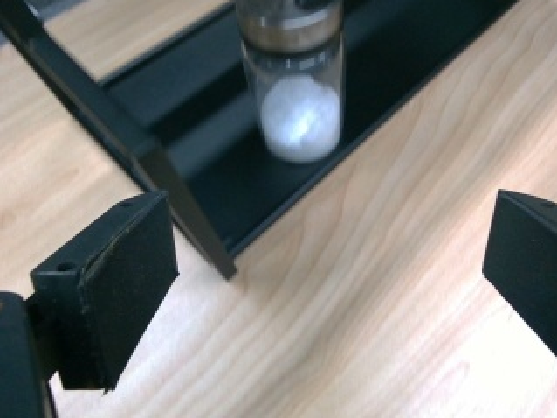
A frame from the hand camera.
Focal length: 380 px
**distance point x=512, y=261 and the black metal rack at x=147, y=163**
~120 millimetres

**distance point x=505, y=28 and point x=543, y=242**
~348 millimetres

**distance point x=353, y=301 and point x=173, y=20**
~317 millimetres

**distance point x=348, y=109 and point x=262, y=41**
~111 millimetres

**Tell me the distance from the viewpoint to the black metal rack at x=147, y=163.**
That's 141 millimetres.

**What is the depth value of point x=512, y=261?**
I'd say 88 millimetres.

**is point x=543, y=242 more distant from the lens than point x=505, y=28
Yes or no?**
no

